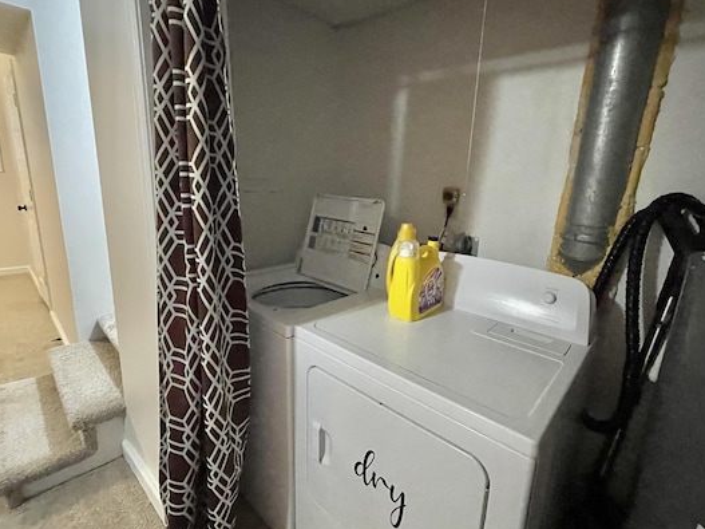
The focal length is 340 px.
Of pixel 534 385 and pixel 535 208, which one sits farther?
pixel 535 208

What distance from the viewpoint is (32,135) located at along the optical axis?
264cm

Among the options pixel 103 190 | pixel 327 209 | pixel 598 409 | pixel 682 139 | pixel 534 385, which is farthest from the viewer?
pixel 327 209

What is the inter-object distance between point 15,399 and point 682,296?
122 inches

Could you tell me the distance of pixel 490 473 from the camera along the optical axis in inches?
27.4

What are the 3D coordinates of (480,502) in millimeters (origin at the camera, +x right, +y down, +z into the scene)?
(282, 514, 721)

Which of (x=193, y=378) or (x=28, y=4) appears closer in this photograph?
(x=193, y=378)

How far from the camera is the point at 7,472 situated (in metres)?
1.56

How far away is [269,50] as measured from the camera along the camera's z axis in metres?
1.77

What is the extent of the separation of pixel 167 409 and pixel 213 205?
2.26 feet

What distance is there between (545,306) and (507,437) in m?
0.58

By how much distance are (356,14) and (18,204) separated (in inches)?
197

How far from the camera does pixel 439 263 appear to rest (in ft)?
4.12

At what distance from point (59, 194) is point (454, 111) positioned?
2447mm

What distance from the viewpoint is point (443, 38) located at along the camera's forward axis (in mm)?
1557

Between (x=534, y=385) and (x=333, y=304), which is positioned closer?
(x=534, y=385)

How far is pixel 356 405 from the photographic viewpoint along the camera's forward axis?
0.95 metres

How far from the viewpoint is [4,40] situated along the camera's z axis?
2.40m

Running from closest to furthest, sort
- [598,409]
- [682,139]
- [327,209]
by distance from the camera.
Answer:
[682,139] → [598,409] → [327,209]

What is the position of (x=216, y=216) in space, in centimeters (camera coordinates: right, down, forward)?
(-40, -15, 104)

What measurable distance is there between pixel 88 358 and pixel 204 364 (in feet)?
5.27

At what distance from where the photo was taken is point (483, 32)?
1427 millimetres

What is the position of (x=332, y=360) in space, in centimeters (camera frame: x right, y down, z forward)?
(-5, 28, 101)
